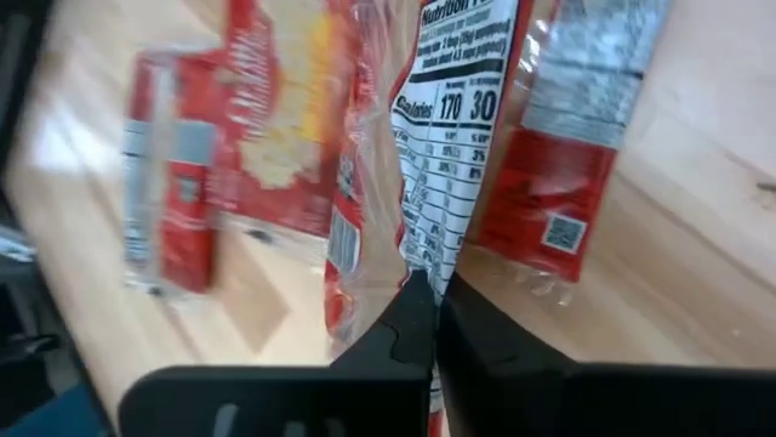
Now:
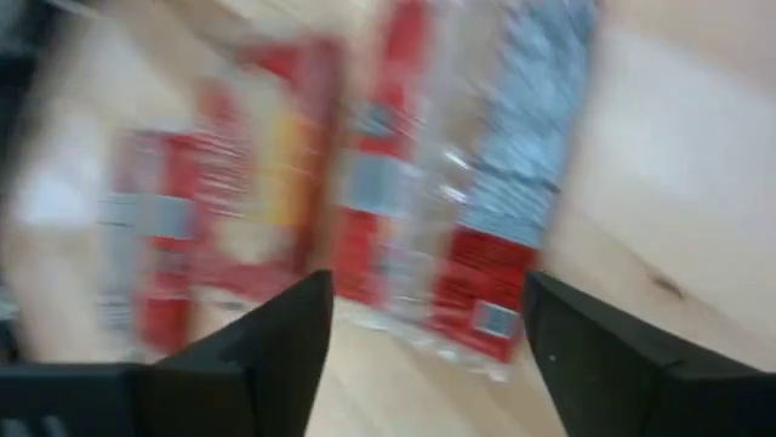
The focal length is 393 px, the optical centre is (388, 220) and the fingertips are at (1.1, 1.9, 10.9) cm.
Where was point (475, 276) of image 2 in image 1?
[542, 184]
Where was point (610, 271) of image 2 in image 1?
[707, 172]
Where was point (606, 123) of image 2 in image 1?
out of view
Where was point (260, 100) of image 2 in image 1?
[289, 4]
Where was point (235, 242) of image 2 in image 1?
[260, 164]
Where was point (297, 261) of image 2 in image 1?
[327, 181]
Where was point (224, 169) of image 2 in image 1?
[250, 86]
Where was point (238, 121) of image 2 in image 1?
[266, 33]
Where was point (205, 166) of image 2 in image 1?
[227, 85]
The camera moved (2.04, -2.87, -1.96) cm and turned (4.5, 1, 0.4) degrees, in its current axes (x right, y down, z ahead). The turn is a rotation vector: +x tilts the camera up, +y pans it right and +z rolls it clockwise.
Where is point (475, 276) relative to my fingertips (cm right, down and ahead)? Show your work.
Match in image 1: (542, 184)
Lens distortion: small
Without the rotation = (542, 184) rotated by (-4.5, -1, -0.4) degrees = (533, 214)
Shift in y = 214 − 276 = -62 px
Pixels from centre = 214 − 220 = -6 px
Depth = (focal length × move down − pixels from centre × move ahead) / shift = (393 × (-2.87) − (-6) × (-1.96)) / (-62) = (-1127.91 − 11.76) / (-62) = -1139.67 / (-62) = 18.4 cm
Right of the camera = (x − centre x) × depth / focal length = (475 − 388) × 18.4 / 393 = 4.1 cm
Down from the camera = (y − centre y) × depth / focal length = (276 − 220) × 18.4 / 393 = 2.6 cm
From the fingertips = (right, down, depth) − fingertips = (4.1, 2.6, 18.4) − (1.1, 1.9, 10.9) = (3.0, 0.7, 7.5) cm
Between the fingers? no
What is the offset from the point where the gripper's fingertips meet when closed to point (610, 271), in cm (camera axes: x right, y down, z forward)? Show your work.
Match in image 1: (707, 172)
Lens distortion: small
Without the rotation = (707, 172) rotated by (-4.5, -1, -0.4) degrees = (694, 201)
Shift in x = 694 − 610 = 84 px
Pixels from centre = 694 − 388 = 306 px
Depth = (focal length × move right − pixels from centre × move ahead) / shift = (393 × 2.04 − 306 × (-1.96)) / 84 = (801.72 − (-599.76)) / 84 = 1401.48 / 84 = 16.7 cm
Right of the camera = (x − centre x) × depth / focal length = (610 − 388) × 16.7 / 393 = 9.4 cm
Down from the camera = (y − centre y) × depth / focal length = (271 − 220) × 16.7 / 393 = 2.2 cm
From the fingertips = (right, down, depth) − fingertips = (9.4, 2.2, 16.7) − (1.1, 1.9, 10.9) = (8.3, 0.3, 5.8) cm
Between the fingers? no
